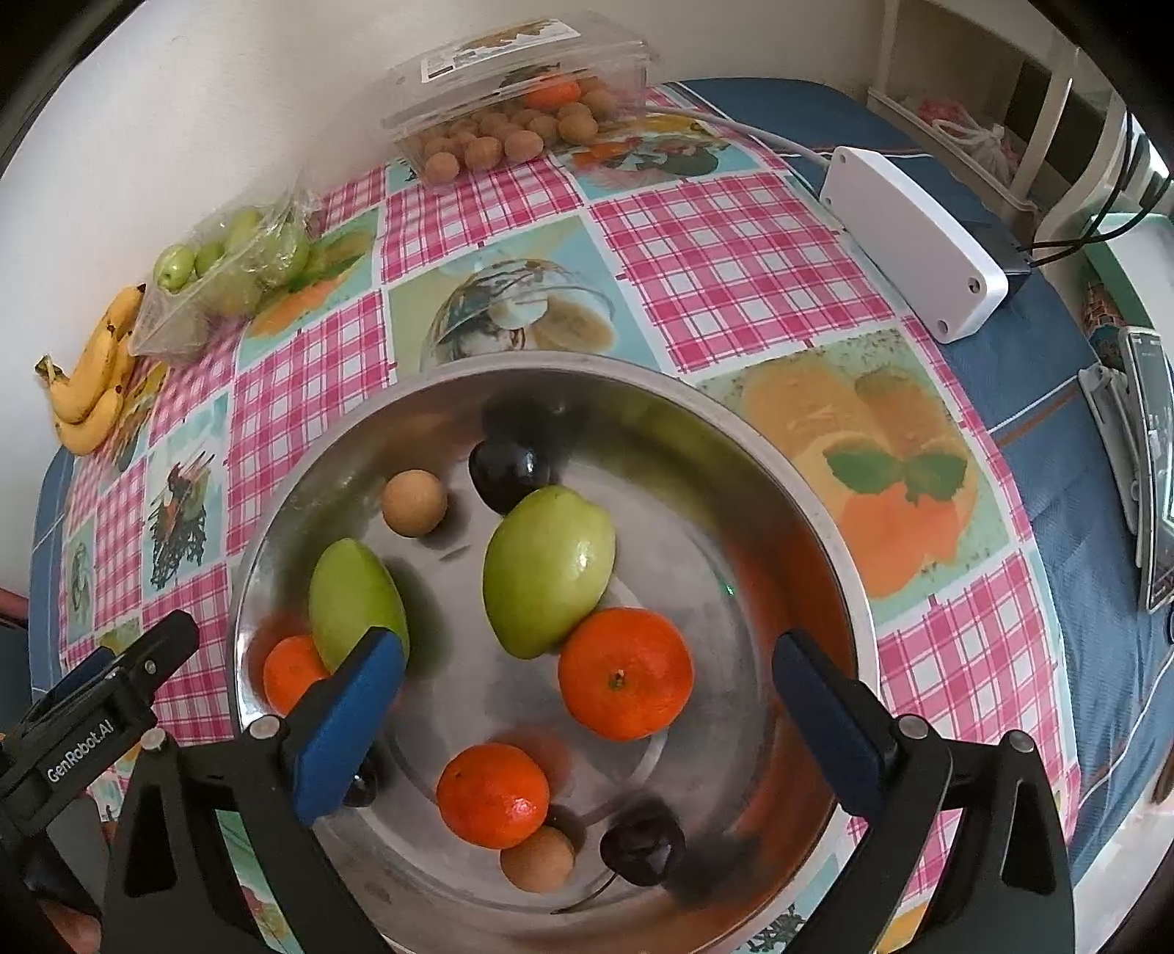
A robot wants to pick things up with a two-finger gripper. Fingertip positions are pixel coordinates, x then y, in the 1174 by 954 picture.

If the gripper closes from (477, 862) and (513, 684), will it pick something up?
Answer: Yes

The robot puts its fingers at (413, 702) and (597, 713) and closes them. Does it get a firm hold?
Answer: No

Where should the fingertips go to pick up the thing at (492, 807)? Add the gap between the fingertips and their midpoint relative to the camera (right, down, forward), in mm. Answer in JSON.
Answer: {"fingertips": [[447, 727], [566, 838]], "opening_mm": 58, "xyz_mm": [-28, 97, 133]}

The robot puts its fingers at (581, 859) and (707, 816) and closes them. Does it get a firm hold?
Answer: Yes

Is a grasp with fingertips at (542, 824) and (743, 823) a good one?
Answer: No

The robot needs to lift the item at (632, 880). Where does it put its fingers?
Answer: [[571, 838], [713, 842]]

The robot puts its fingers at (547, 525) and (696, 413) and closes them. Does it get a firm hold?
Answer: No

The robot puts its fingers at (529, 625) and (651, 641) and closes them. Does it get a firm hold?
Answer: No

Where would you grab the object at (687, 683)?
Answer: [[493, 671], [669, 572]]

